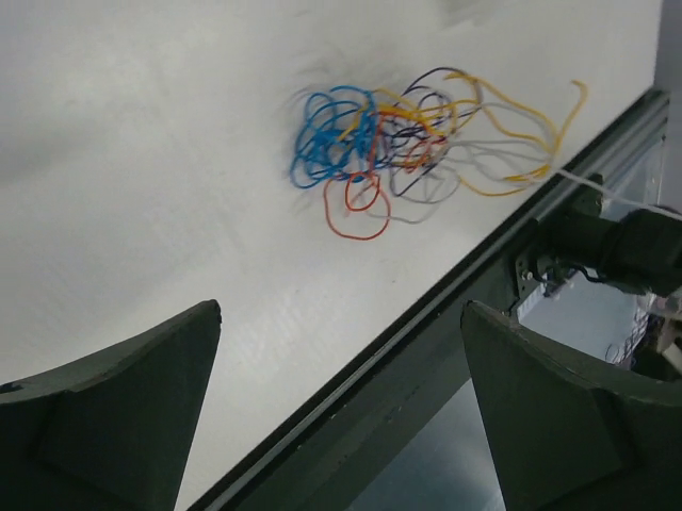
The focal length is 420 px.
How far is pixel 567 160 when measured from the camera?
501 mm

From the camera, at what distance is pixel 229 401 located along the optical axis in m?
0.320

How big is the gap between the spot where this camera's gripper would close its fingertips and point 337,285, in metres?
0.196

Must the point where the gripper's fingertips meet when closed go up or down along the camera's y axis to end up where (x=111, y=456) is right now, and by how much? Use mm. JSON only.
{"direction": "down", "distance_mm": 20}

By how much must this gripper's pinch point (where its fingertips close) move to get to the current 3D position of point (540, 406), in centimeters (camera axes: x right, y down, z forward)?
(4.6, 1.3, -5.9)

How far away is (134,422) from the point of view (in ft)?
0.299

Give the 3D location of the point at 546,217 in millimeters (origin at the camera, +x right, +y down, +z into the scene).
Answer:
(251, -60, 505)

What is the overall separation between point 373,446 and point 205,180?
0.328 metres

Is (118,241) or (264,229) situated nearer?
(118,241)

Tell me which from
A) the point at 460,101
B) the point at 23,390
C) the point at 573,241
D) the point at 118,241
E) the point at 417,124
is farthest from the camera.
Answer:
the point at 573,241

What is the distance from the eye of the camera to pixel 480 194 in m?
0.419

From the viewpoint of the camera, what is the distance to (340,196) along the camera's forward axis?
1.043ft

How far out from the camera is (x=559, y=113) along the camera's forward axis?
458 millimetres

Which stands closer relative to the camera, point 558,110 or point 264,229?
point 264,229

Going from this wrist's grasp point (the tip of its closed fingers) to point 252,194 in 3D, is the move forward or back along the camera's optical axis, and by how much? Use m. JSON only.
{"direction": "forward", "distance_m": 0.126}

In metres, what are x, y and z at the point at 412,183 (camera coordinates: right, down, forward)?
(0.063, -0.071, 0.359)

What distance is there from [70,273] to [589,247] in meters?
0.504

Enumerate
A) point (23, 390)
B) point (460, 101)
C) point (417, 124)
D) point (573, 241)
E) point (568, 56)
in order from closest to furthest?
point (23, 390)
point (417, 124)
point (460, 101)
point (568, 56)
point (573, 241)

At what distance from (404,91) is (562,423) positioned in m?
0.291

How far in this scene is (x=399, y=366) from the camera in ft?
1.400

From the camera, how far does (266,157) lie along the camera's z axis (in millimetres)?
273

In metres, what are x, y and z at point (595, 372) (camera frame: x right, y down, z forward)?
(0.052, 0.021, 0.084)

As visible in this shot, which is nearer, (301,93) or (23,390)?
(23,390)

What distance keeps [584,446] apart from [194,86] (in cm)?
24.1

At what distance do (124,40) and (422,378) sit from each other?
1.294 feet

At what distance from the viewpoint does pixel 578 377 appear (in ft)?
0.265
